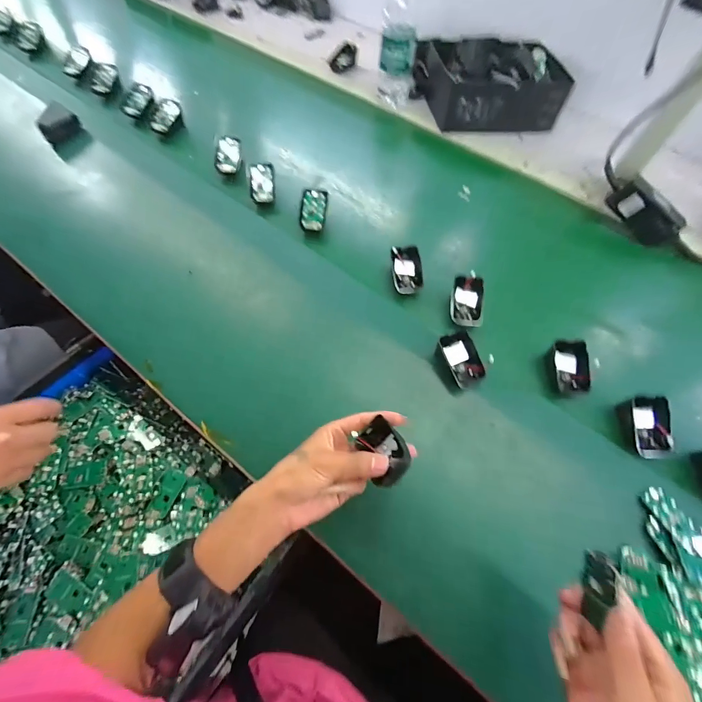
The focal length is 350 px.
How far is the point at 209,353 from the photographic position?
48.4cm

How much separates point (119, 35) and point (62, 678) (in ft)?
6.735

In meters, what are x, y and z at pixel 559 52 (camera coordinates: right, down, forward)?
(0.453, -0.649, 0.763)

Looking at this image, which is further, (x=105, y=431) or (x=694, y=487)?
(x=105, y=431)

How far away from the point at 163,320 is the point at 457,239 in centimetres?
73.5

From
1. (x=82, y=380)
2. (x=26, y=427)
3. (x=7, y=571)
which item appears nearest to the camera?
(x=26, y=427)

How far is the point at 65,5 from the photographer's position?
1322mm

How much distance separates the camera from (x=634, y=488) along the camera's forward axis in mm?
399

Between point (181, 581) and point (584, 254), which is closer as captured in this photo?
point (181, 581)

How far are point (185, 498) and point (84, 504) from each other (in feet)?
0.472

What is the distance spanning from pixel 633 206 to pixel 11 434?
0.891 meters

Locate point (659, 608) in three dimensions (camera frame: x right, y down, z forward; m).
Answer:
(0.293, 0.244, 0.332)

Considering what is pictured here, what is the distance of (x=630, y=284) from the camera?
0.645 meters

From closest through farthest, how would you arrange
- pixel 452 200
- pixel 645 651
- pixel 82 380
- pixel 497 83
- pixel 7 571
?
pixel 645 651, pixel 7 571, pixel 82 380, pixel 497 83, pixel 452 200

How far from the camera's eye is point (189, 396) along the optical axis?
46.4 cm

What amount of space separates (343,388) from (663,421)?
40.9 centimetres

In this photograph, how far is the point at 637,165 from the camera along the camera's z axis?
21.54 inches

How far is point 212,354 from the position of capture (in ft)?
1.594

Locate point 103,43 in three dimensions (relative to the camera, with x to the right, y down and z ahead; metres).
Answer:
(-1.003, -1.246, 1.419)

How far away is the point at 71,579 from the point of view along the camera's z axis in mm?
435

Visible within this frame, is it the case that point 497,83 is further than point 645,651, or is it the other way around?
point 497,83

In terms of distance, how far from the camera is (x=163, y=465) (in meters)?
0.498

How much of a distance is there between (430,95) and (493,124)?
0.149 metres
